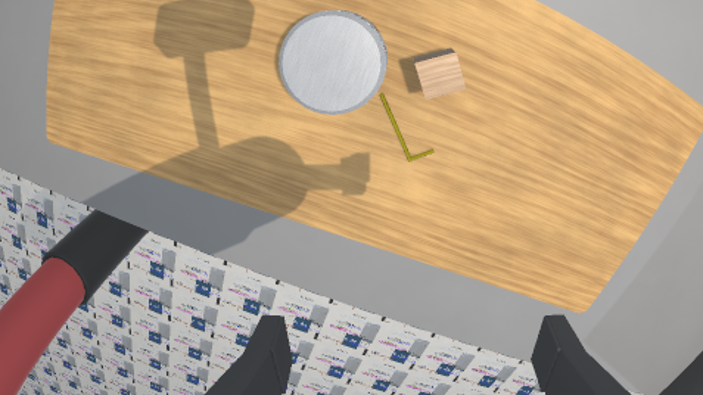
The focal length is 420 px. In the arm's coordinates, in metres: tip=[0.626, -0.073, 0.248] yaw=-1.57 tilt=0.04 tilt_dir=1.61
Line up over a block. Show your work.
Block: at (439, 72)
Going straight down, the gripper lands at: (410, 132)
Error right in the image: about 0.020 m
Error up in the image: about 0.060 m
Image right, in the arm's axes = (cos(yaw), sin(yaw)) = (cos(-1.57), sin(-1.57)) = (0.001, -1.000)
Image up, in the arm's axes = (-sin(yaw), cos(yaw)) = (1.000, 0.001)
Move = error right * image right + error up * image up = 0.020 * (0.001, -1.000) + 0.060 * (1.000, 0.001) = (0.060, -0.020) m
New position = tip + move = (0.626, -0.073) + (0.060, -0.020) = (0.686, -0.093) m
Length of the move = sqrt(0.060^2 + (-0.020)^2) = 0.063 m
Lined up to begin with (within 0.02 m)? 0.063 >= 0.02, so no
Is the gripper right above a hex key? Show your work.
Hex key: at (398, 133)
Going straight down, the gripper lands at: (410, 132)
Error right in the image: about -0.011 m
Error up in the image: about 0.000 m
Image right, in the arm's axes = (cos(yaw), sin(yaw)) = (cos(-1.57), sin(-1.57)) = (0.001, -1.000)
Image up, in the arm's axes = (-sin(yaw), cos(yaw)) = (1.000, 0.001)
Move = error right * image right + error up * image up = -0.011 * (0.001, -1.000) + 0.000 * (1.000, 0.001) = (0.000, 0.011) m
New position = tip + move = (0.626, -0.073) + (0.000, 0.011) = (0.626, -0.062) m
Length of the move = sqrt(0.000^2 + 0.011^2) = 0.011 m
Lined up (within 0.02 m)? 0.011 < 0.02, so yes
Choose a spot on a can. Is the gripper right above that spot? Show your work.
Can: at (333, 62)
Going straight down, the gripper lands at: (410, 132)
Error right in the image: about -0.061 m
Error up in the image: about 0.067 m
Image right, in the arm's axes = (cos(yaw), sin(yaw)) = (cos(-1.57), sin(-1.57)) = (0.001, -1.000)
Image up, in the arm's axes = (-sin(yaw), cos(yaw)) = (1.000, 0.001)
Move = error right * image right + error up * image up = -0.061 * (0.001, -1.000) + 0.067 * (1.000, 0.001) = (0.067, 0.061) m
New position = tip + move = (0.626, -0.073) + (0.067, 0.061) = (0.693, -0.012) m
Length of the move = sqrt(0.067^2 + 0.061^2) = 0.091 m
Lined up (within 0.02 m)? 0.091 >= 0.02, so no
